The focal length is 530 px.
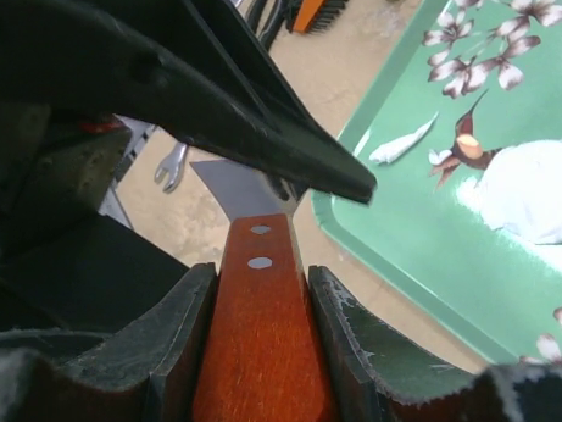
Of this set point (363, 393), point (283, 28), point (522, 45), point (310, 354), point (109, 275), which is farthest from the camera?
point (283, 28)

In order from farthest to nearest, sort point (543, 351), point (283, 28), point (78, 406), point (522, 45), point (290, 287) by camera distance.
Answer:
point (283, 28), point (522, 45), point (543, 351), point (290, 287), point (78, 406)

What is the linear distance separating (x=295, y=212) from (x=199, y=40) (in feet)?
1.11

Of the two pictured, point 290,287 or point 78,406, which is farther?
point 290,287

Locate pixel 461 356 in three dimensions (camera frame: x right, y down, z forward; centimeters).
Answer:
(12.1, 9.7, 36.0)

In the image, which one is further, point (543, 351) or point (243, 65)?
point (543, 351)

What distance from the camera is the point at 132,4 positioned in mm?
131

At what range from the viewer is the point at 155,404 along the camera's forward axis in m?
0.07

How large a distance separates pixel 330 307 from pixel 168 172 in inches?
21.37

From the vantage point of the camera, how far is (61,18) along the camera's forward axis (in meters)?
0.10

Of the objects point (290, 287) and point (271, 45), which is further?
point (271, 45)

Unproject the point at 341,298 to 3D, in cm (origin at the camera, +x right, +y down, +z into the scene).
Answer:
(1.3, 1.9, 11.7)

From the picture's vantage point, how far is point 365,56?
486mm

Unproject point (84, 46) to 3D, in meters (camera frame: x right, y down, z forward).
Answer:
(-0.040, -0.033, 0.104)

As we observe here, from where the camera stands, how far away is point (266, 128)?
0.14 meters

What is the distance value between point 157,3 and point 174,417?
0.11 meters

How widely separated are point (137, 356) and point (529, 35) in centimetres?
39.6

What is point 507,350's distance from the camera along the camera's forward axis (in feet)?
1.12

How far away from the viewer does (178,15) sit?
0.15 metres

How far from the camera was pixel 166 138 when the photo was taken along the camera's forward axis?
0.66 meters

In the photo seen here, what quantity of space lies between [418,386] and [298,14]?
539mm

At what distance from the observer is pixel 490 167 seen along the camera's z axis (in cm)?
37.7

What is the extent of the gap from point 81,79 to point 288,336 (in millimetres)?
67
